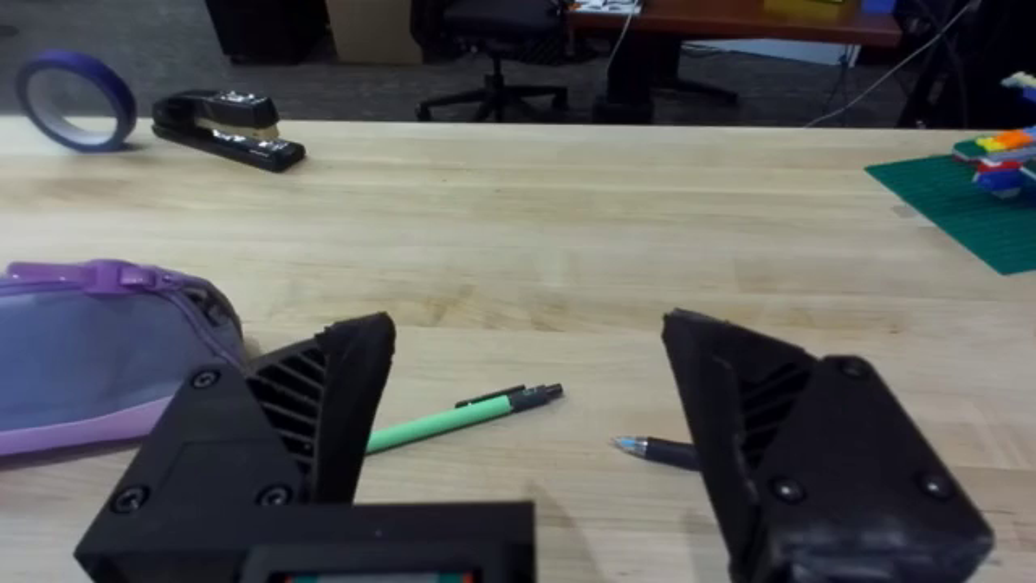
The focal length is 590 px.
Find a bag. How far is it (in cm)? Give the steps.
Position in the image: (97, 348)
Endpoints: (117, 262), (124, 440)
Size in the image = √((124 - 117)² + (440 - 262)²) = 178 px
Real size ≈ 10.0 cm
Distance = focal length × real size / size in the image = 590 × 10.0 / 178 = 33.1 cm
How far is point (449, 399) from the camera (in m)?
0.358
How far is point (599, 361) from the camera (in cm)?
37.9
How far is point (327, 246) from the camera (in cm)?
47.6
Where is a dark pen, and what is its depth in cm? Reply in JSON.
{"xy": [656, 449], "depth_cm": 32.2}
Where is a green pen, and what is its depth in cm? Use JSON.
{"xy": [462, 413], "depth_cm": 34.0}
